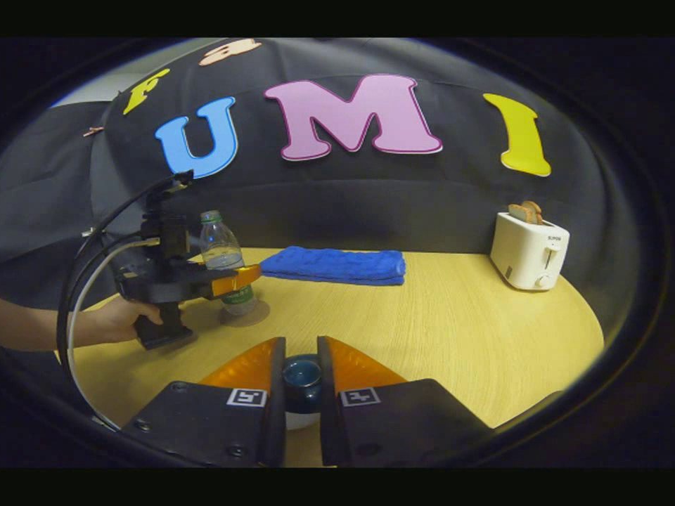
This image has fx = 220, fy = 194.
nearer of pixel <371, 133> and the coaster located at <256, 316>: coaster located at <256, 316>
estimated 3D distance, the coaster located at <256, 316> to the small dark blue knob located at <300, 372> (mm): 278
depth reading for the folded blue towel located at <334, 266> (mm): 496
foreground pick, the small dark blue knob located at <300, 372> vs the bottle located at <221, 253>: small dark blue knob
